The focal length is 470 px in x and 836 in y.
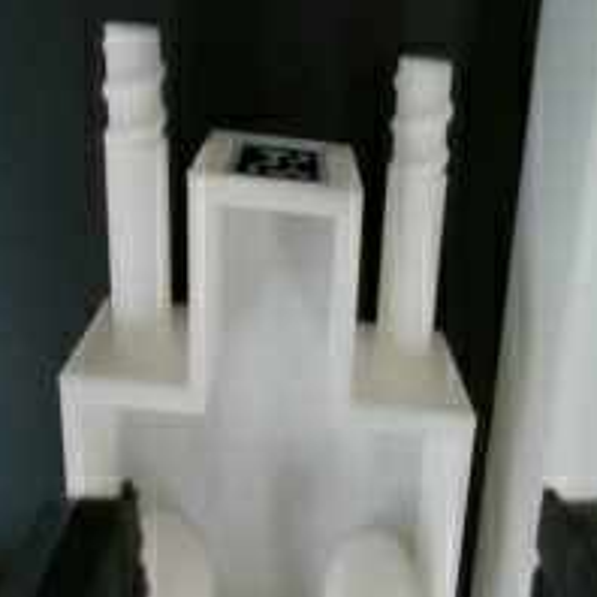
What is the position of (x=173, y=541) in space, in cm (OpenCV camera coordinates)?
(-3.9, 4.2, 14.9)

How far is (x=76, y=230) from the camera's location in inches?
5.45

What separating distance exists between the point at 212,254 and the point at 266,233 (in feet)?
0.067

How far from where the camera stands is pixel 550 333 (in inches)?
4.63

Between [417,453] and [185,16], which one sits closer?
[185,16]

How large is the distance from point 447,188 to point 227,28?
0.066 meters

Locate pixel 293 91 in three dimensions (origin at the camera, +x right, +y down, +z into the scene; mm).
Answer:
(-1, -32, 130)

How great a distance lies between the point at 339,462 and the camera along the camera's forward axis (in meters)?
0.152

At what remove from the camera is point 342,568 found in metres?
0.151

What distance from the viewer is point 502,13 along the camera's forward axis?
0.412ft

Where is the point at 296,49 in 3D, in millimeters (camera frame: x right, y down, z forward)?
(0, -38, 128)

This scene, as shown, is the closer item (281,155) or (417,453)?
(281,155)

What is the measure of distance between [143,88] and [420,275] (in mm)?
74

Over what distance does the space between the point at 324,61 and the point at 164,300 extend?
2.25 inches

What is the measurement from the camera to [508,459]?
13.8 centimetres

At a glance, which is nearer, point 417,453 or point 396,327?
point 396,327

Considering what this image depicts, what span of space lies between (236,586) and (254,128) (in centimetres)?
8.5

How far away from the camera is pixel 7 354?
0.146m

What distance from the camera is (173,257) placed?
0.458ft

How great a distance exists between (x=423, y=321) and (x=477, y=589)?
0.211 feet

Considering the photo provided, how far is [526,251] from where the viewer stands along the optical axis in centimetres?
13.0
